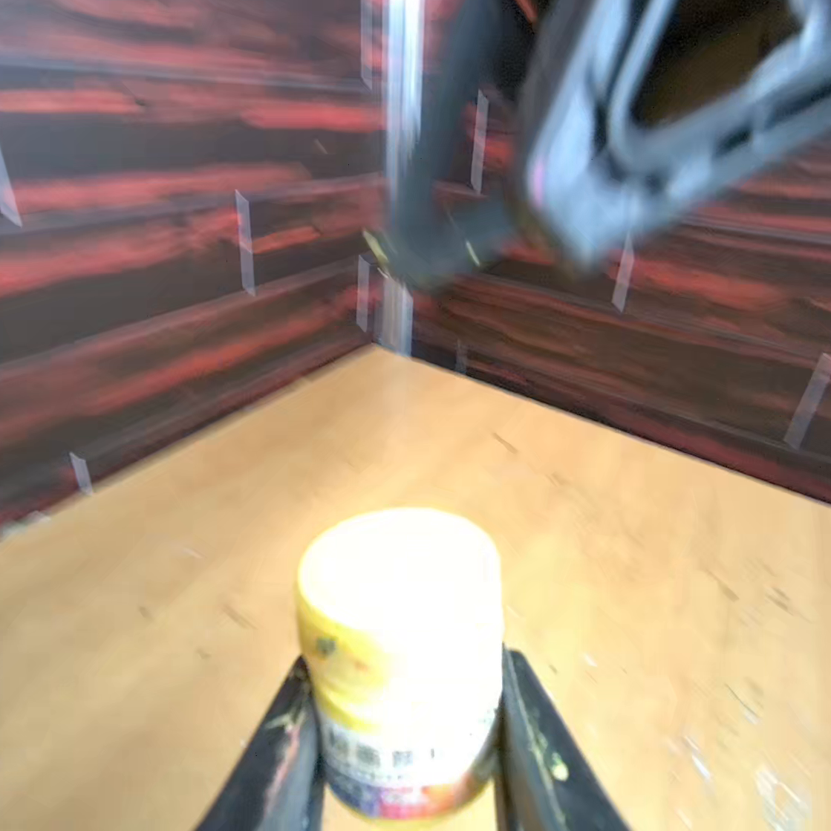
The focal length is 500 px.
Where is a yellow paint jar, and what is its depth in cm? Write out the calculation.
Location: (435, 711)
Endpoints: (310, 669), (500, 659)
Apparent size = sqrt((500 - 310)^2 + (669 - 659)^2) = 190 px
Physical size: about 2.8 cm
Depth = focal length * physical size / apparent size = 500 * 2.8 / 190 = 7.4 cm
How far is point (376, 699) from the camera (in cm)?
6.9
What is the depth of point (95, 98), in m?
0.421
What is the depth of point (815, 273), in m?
0.520
